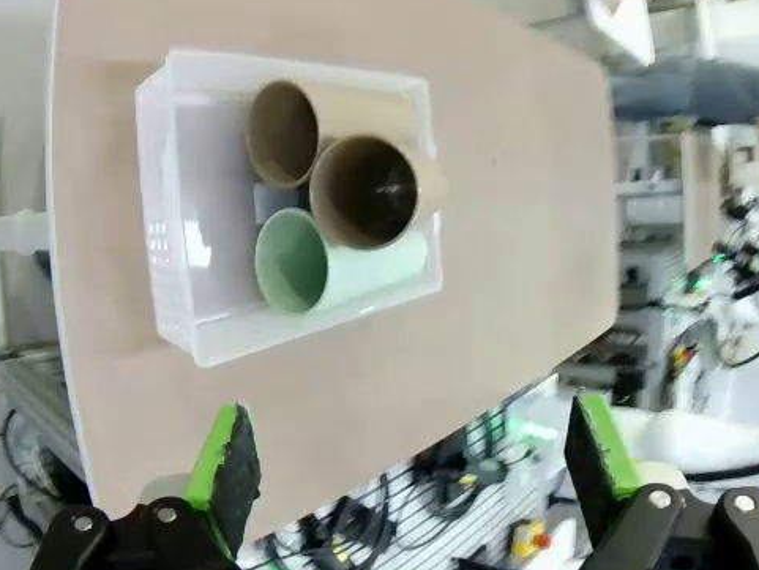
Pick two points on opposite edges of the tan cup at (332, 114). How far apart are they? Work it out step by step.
True size ≈ 13.3 cm
Endpoints: (247, 149), (386, 93)
Size in the image = √((386 − 247)² + (149 − 93)²) = 150 px
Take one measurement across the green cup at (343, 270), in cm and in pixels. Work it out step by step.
True size ≈ 13.5 cm
Endpoints: (256, 254), (402, 281)
Size in the image = √((402 − 256)² + (281 − 254)²) = 148 px
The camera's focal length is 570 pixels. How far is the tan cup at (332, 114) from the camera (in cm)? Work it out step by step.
Distance from the camera = focal length × true size / size in the image = 570 × 13.3 / 150 = 50.5 cm
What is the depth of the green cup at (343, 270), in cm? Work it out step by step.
Distance from the camera = focal length × true size / size in the image = 570 × 13.5 / 148 = 52.0 cm
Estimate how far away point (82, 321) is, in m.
0.367
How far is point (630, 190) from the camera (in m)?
2.752
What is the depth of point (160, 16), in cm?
40.8
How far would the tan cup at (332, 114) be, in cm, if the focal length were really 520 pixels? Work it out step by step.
Distance from the camera = focal length × true size / size in the image = 520 × 13.3 / 150 = 46.1 cm
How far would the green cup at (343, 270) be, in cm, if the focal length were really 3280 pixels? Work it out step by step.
Distance from the camera = focal length × true size / size in the image = 3280 × 13.5 / 148 = 299.2 cm
